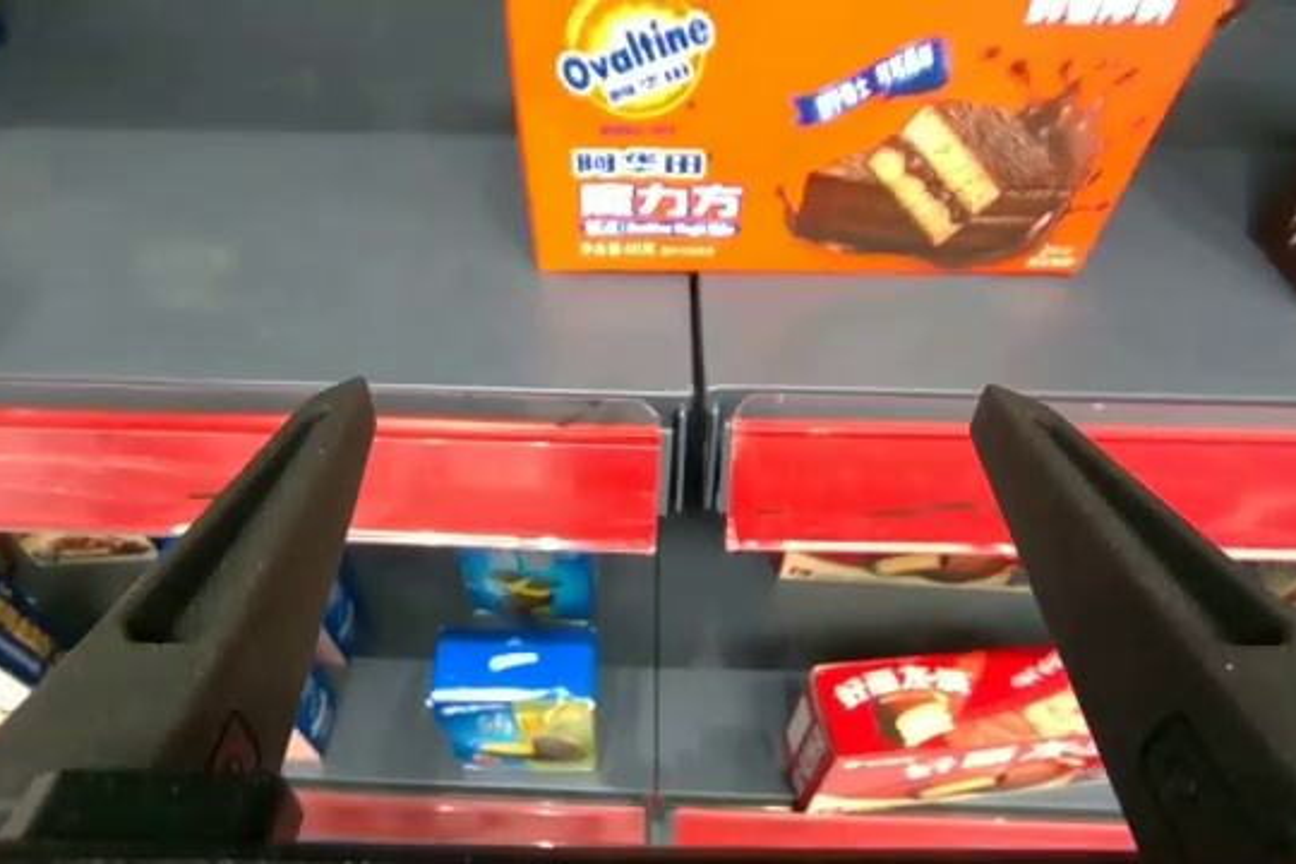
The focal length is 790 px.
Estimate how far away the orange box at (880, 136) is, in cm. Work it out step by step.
Physical size ≈ 19.0 cm
Edges: (522, 136), (1150, 136)
Size in pixels = 1150 - 522 = 628 px
Distance from the camera = focal length * physical size / size in pixels = 790 * 19.0 / 628 = 23.9 cm
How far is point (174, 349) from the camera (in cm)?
25.0
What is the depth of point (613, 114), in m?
0.235
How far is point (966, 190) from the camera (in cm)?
25.1
